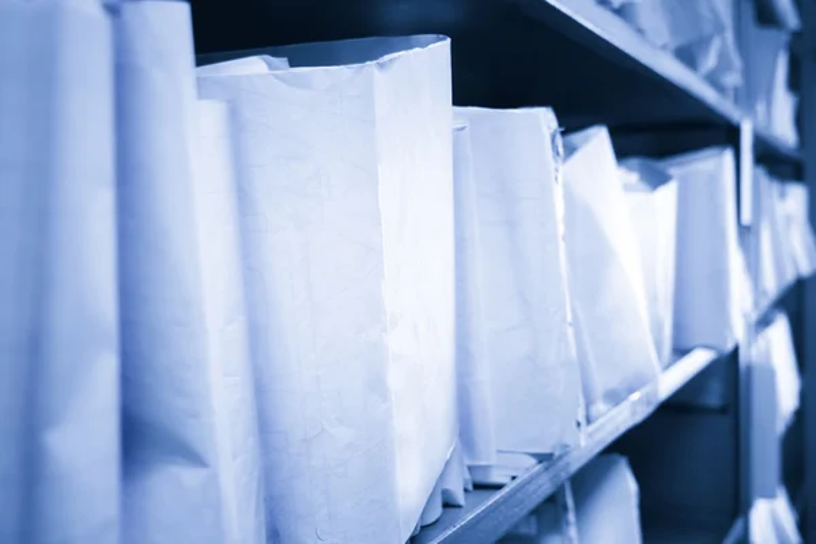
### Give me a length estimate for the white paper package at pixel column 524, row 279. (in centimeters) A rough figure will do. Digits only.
31

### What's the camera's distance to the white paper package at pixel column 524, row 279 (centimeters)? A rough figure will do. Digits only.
99

